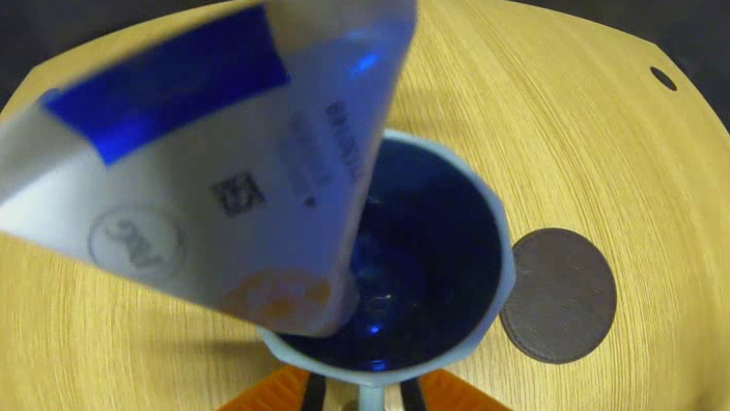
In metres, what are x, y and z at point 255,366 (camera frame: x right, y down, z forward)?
(-0.070, 0.116, 0.181)

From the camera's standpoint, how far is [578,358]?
18.6 cm

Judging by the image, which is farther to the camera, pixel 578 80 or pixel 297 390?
pixel 578 80

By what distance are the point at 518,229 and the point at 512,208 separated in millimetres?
21

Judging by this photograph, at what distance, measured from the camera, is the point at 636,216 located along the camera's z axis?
0.25 m

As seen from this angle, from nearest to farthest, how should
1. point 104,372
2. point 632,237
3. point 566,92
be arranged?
1. point 104,372
2. point 632,237
3. point 566,92

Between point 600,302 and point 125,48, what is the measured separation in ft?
2.11

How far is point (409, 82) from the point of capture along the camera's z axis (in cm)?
31.1

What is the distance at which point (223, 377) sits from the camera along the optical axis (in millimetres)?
175

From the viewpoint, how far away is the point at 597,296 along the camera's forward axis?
0.688 ft

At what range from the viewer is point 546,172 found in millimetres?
263

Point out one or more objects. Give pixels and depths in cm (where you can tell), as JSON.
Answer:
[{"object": "toothpaste", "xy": [199, 162]}, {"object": "round dark coaster", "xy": [558, 296], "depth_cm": 21.0}, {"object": "wooden counter", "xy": [624, 151], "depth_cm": 29.2}, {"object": "cup", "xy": [417, 275]}]

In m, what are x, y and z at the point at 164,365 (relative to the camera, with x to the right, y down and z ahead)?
(-0.138, 0.124, 0.173)

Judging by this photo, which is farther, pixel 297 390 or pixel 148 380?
pixel 148 380

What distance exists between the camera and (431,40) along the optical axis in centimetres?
35.0

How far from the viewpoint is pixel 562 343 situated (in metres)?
0.19

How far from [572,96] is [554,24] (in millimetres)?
213

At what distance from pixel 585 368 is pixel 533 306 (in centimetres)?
7.8
